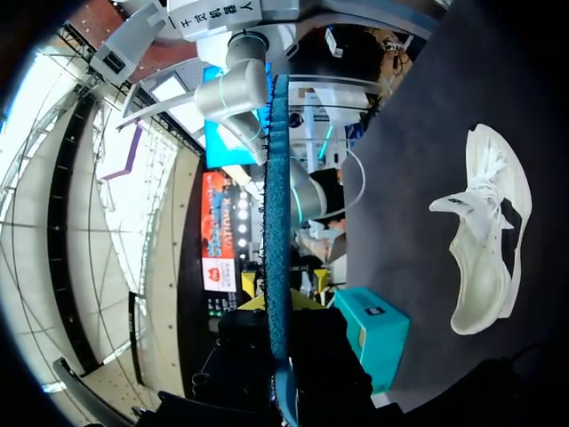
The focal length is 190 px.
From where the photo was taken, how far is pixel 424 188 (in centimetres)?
34.9

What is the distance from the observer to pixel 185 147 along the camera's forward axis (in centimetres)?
518.0

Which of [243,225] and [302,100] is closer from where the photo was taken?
[302,100]

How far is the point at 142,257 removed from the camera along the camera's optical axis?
4230mm

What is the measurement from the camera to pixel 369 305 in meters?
0.52

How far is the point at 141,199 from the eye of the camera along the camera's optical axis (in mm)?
4017

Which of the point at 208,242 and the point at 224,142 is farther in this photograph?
the point at 208,242

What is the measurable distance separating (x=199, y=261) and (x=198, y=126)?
14.111 feet

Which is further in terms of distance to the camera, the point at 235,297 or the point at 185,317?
the point at 235,297

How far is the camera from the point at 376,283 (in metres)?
0.62

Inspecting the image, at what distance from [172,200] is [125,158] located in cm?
386.7

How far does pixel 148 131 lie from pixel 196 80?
8.704ft

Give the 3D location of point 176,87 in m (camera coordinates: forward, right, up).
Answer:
(2.075, -1.672, 2.051)

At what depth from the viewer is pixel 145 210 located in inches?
164.96

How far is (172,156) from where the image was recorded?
4.69 metres

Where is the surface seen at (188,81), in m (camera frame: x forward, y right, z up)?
(2.039, -1.431, 2.083)

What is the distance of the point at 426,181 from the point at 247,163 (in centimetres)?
150.6
